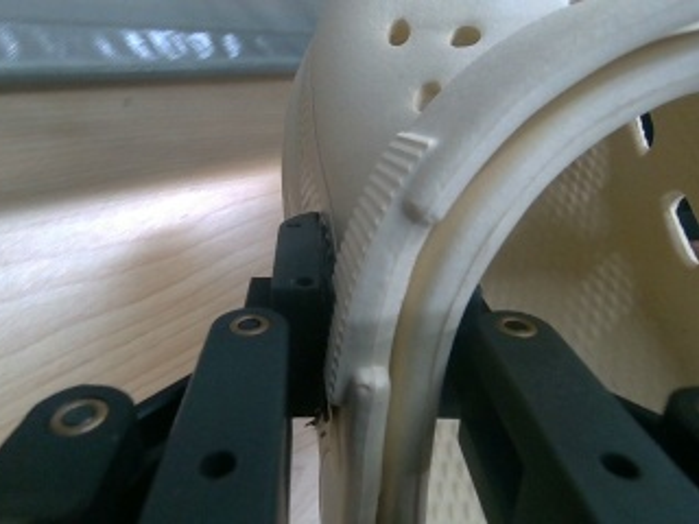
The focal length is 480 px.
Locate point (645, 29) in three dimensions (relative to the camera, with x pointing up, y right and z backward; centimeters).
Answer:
(3.2, 4.1, -6.8)

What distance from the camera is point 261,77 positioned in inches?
11.04

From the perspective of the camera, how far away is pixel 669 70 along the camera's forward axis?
2.78 inches

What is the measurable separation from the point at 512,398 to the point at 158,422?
0.160ft

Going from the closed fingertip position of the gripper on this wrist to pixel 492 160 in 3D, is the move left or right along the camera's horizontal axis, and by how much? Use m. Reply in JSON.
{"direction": "right", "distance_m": 0.022}

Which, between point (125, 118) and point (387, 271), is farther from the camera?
point (125, 118)

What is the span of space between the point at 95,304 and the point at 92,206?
43 millimetres

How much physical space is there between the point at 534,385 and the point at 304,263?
4.6cm

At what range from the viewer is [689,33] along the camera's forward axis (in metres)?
0.07

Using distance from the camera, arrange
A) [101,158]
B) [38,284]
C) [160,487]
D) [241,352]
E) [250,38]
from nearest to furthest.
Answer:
[160,487] < [241,352] < [38,284] < [101,158] < [250,38]

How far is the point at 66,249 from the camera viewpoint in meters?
0.18

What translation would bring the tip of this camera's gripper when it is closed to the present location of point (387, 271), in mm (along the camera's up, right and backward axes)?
(-6, 7, 35)

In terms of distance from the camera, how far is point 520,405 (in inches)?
2.36

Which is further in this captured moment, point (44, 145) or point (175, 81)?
point (175, 81)

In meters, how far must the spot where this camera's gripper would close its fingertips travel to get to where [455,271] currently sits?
0.04

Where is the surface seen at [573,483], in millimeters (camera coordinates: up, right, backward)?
(-22, 22, -48)

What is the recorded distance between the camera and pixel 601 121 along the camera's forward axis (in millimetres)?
72

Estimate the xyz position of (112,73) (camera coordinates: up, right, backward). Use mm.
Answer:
(88, -111, -215)

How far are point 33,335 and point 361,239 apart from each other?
152 millimetres

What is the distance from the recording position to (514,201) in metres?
0.07

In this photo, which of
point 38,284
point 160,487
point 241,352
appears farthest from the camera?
point 38,284

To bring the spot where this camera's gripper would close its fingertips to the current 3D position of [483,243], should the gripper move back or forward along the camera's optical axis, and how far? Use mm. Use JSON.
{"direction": "back", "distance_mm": 34}

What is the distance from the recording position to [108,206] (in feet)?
0.65

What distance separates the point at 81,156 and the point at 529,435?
0.679 feet

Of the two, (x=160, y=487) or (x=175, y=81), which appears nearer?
(x=160, y=487)

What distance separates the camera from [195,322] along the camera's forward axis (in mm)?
210
